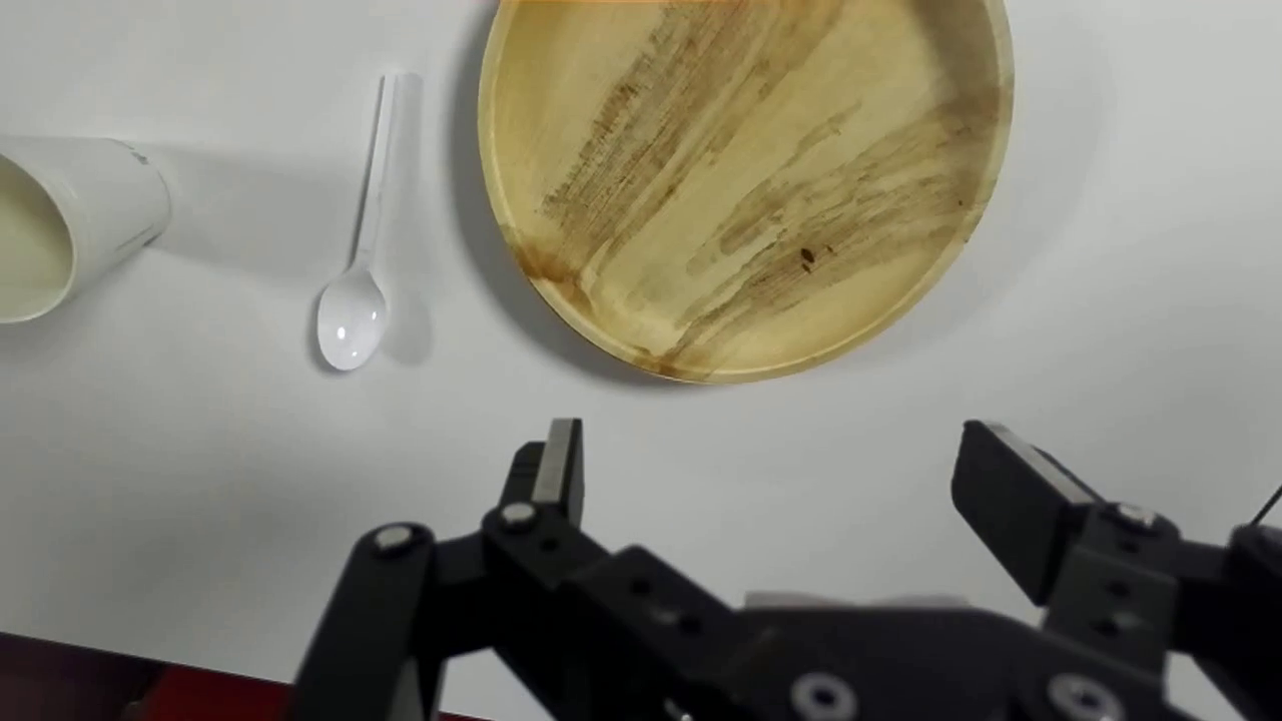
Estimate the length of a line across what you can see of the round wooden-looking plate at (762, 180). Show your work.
Real span ~ 24.7 cm
Edges: (488, 192), (991, 192)
Span in pixels = 991 - 488 = 503 px
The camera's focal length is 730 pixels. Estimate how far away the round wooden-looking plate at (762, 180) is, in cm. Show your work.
Distance = focal length * real span / span in pixels = 730 * 24.7 / 503 = 35.8 cm
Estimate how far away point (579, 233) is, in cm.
38.8
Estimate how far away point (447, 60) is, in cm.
37.4
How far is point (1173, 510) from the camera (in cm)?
54.2
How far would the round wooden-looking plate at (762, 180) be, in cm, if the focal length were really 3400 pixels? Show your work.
Distance = focal length * real span / span in pixels = 3400 * 24.7 / 503 = 167.0 cm
